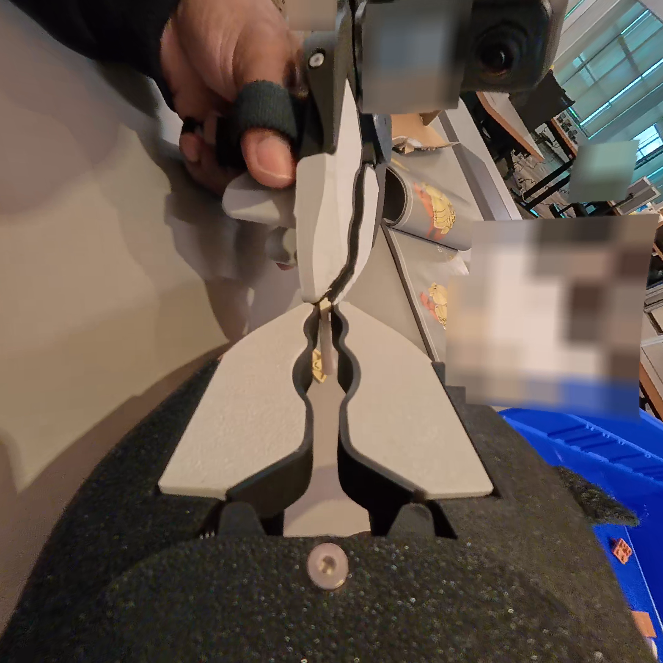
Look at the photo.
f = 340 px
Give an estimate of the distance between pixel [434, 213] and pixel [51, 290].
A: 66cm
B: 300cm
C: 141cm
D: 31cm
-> D
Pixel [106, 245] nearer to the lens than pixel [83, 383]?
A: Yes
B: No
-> B
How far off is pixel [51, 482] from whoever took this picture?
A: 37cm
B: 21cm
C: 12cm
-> C
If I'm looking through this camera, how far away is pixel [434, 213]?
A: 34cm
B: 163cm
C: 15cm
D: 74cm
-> A
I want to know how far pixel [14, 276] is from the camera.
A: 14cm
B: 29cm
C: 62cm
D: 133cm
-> A
